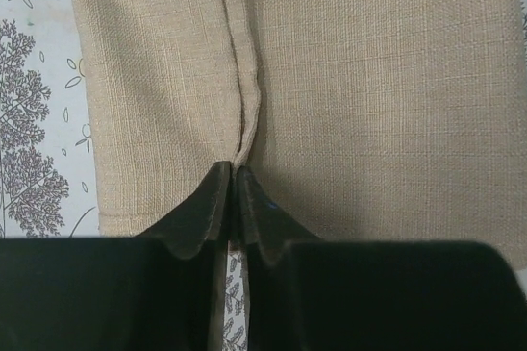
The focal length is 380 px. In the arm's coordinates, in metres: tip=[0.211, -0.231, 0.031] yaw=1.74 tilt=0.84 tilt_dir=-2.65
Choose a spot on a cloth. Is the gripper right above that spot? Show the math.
Cloth: pixel (353, 18)
Where the gripper would land: (241, 168)
Gap right in the picture ≈ 0.042 m
Gap up in the picture ≈ 0.059 m
Picture right, in the arm's axes = (cos(yaw), sin(yaw)) = (cos(1.74), sin(1.74)) = (-0.168, 0.986)
Picture up, in the arm's axes = (-sin(yaw), cos(yaw)) = (-0.986, -0.168)
Move = gap right × picture right + gap up × picture up = 0.042 × (-0.168, 0.986) + 0.059 × (-0.986, -0.168) = (-0.065, 0.032) m
Goal = tip + move = (0.211, -0.231) + (-0.065, 0.032) = (0.146, -0.199) m
Length of the move = √((-0.065)² + 0.032²) = 0.072 m
Lined up (within 0.02 m)? 0.072 ≥ 0.02, so no
